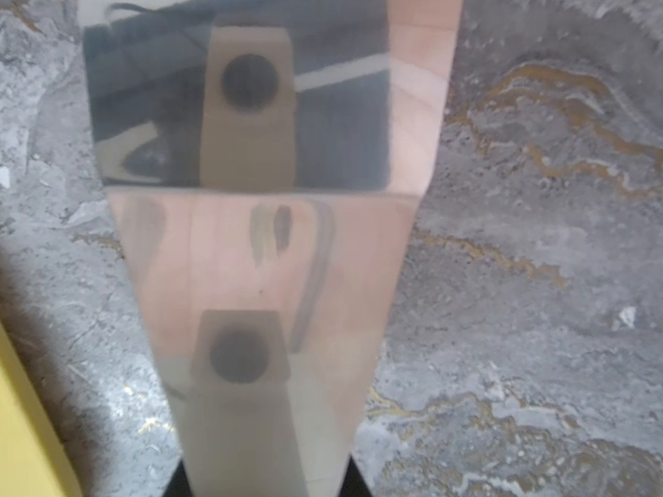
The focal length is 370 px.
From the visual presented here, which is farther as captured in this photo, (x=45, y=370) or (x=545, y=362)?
(x=545, y=362)

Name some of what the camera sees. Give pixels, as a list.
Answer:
- shiny metal scraper (259,124)

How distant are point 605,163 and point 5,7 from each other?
186mm

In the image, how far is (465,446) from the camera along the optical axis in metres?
0.15

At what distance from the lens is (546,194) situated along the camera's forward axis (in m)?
0.13

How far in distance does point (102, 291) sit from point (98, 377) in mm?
28

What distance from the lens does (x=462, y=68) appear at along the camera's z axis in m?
0.12

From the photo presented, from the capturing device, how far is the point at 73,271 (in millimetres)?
105

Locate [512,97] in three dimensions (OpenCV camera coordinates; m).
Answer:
(0.054, -0.043, 0.121)

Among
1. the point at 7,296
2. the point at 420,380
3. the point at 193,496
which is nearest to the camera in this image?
the point at 193,496

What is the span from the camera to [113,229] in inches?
4.09

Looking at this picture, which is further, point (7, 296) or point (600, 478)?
point (600, 478)

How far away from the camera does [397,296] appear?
0.13 meters

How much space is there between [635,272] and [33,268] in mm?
194

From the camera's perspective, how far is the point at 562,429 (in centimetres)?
15.0

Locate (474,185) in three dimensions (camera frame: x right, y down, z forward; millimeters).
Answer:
(44, -19, 125)

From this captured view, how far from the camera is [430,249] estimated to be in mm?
127

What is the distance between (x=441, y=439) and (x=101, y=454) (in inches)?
4.64
